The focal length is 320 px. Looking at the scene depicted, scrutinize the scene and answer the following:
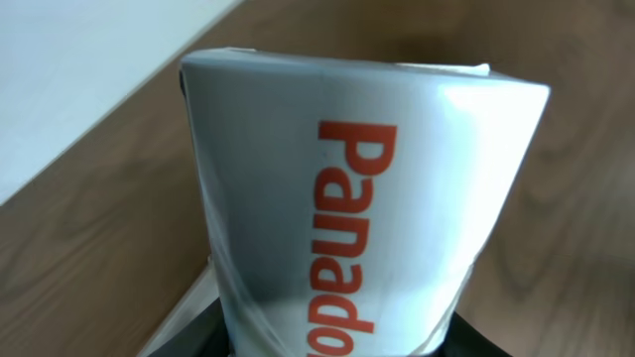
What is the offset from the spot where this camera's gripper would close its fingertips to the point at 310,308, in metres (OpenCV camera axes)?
(-0.001, -0.010, -0.036)

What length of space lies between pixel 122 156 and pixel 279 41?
28.6 centimetres

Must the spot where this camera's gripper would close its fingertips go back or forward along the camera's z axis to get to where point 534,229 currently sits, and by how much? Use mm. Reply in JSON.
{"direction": "forward", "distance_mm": 241}

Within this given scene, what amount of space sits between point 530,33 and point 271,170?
567mm

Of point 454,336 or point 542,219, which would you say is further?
point 542,219

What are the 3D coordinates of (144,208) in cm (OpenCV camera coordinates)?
(-21.3, 3.6, 38.9)

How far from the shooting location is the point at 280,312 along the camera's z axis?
0.06m

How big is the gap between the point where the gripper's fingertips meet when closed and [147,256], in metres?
0.33

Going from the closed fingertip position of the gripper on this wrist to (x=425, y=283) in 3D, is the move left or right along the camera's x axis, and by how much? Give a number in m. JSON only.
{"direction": "right", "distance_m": 0.019}

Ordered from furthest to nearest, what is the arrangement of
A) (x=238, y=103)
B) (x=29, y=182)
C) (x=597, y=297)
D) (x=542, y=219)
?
(x=29, y=182) → (x=542, y=219) → (x=597, y=297) → (x=238, y=103)

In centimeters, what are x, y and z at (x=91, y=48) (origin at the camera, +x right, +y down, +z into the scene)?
(-29.9, -17.2, 41.8)

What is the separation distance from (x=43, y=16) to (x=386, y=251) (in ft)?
1.61

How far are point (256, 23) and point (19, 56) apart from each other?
1.033 ft

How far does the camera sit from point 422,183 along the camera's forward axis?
0.05m

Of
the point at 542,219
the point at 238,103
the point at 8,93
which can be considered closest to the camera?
the point at 238,103

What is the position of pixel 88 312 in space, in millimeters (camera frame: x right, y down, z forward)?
(-244, 141, 336)

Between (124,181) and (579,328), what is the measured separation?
1.702 ft

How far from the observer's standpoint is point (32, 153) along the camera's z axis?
1.354ft

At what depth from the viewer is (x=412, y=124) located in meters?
0.05

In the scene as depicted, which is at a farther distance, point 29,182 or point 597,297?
point 29,182

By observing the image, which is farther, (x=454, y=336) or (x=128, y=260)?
(x=128, y=260)

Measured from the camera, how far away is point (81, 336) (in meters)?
0.33

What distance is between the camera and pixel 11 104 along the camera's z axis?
14.69 inches

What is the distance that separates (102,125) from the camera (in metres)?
0.46

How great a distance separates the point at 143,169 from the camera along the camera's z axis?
41.5 cm

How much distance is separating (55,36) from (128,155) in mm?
158

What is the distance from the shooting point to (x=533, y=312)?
0.30 meters
